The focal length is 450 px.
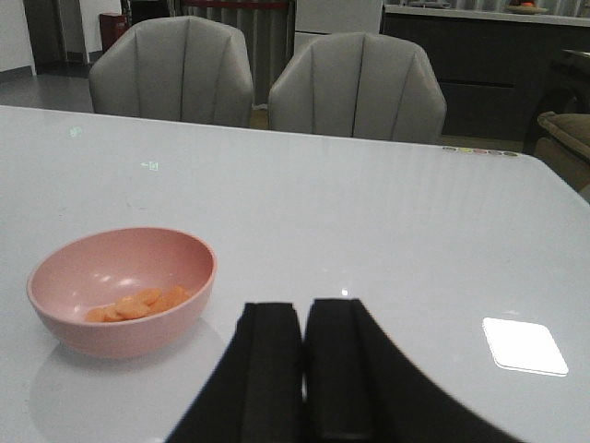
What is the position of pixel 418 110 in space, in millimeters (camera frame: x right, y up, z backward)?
(331, 263, -1195)

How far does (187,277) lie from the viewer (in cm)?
40.4

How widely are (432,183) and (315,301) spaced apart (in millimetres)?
642

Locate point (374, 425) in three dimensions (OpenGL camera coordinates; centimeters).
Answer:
(1.3, -3.5, -7.4)

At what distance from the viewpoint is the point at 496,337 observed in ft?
1.294

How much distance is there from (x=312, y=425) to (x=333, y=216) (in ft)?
1.687

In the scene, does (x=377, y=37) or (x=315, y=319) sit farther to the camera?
(x=377, y=37)

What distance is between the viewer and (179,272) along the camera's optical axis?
409 mm

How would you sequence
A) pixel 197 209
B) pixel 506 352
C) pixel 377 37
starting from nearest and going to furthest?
pixel 506 352, pixel 197 209, pixel 377 37

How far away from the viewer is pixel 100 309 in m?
0.367

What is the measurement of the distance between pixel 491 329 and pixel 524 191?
37.4cm

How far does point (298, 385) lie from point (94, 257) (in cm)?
35.1

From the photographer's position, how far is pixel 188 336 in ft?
1.218

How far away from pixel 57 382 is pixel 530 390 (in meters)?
0.344

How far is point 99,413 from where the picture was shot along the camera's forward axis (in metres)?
0.302

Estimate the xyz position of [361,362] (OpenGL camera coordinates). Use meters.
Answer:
(0.013, -0.029, -0.086)

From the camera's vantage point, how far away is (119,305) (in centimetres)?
36.4

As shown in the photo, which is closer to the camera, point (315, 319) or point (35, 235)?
point (315, 319)

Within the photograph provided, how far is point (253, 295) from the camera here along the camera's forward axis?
1.395 feet

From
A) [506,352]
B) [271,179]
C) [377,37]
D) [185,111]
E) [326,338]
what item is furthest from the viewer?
[185,111]

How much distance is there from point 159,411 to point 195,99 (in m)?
1.181

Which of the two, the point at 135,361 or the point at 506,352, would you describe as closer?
the point at 135,361

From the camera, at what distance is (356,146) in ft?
2.824
